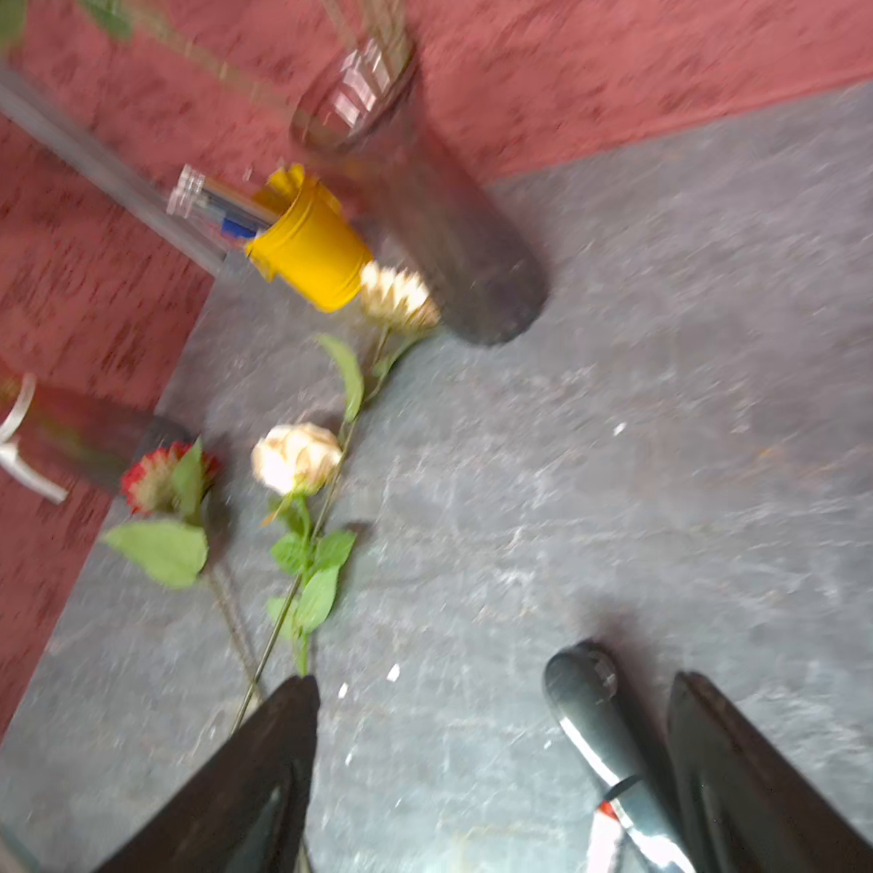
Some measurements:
The straight-line distance between the gripper tips and the black stapler near column 597, row 724 is 7 inches.
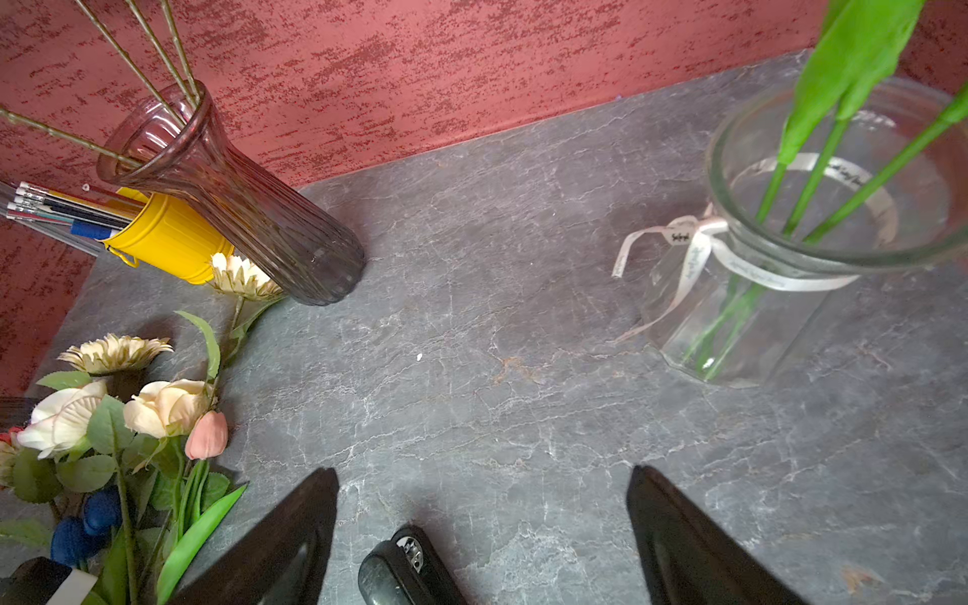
The straight-line distance between the gripper tips and the pink tulip near column 205, row 435 is 15 inches.
